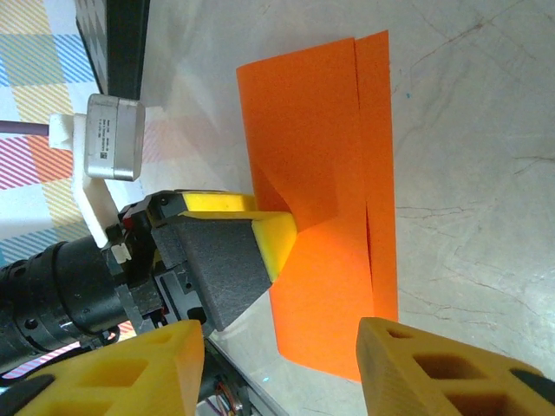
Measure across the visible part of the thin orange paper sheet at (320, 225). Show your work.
Real span ≈ 19.6 cm
Edge pixels: (312, 49), (328, 371)
Span in the image = sqrt((328 - 312)^2 + (371 - 49)^2) = 322 px
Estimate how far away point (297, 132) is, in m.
0.186
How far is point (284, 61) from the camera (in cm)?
18.3
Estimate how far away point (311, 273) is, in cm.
20.7
